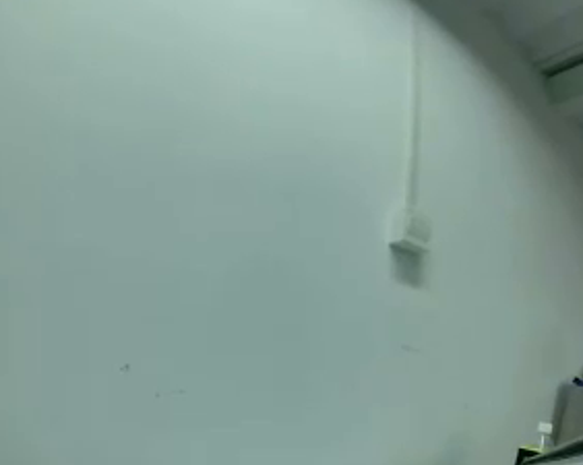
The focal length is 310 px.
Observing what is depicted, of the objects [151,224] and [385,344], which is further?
[385,344]

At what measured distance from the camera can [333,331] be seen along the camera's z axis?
61.2 cm

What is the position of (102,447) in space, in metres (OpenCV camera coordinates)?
(-0.326, 0.330, 0.390)

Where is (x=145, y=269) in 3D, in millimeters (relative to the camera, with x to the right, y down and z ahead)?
(-246, 53, 508)

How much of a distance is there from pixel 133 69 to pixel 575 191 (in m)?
1.95

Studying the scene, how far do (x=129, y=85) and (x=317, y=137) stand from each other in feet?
1.29

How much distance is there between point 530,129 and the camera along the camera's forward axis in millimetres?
1225

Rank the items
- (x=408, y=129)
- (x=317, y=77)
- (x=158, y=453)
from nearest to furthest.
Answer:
(x=158, y=453) → (x=317, y=77) → (x=408, y=129)

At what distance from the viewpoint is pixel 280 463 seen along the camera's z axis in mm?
489

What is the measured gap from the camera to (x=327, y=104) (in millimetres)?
755

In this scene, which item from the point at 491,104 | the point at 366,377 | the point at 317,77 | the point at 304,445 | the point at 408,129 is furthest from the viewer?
the point at 491,104

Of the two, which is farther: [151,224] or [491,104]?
[491,104]

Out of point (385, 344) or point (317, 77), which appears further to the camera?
point (317, 77)

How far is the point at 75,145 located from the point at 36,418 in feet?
1.52

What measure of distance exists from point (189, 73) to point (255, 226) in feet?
1.14

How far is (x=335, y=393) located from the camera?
1.891 feet

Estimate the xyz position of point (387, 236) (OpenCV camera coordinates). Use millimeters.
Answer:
(224, 4, 730)

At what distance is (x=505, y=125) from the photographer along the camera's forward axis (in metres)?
1.12

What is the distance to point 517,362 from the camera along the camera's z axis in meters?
0.86

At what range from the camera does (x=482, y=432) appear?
2.381ft

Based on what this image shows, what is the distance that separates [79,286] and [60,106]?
33.6 cm

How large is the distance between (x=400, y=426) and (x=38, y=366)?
76.0 centimetres

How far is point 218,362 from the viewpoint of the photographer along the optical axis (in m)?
0.51
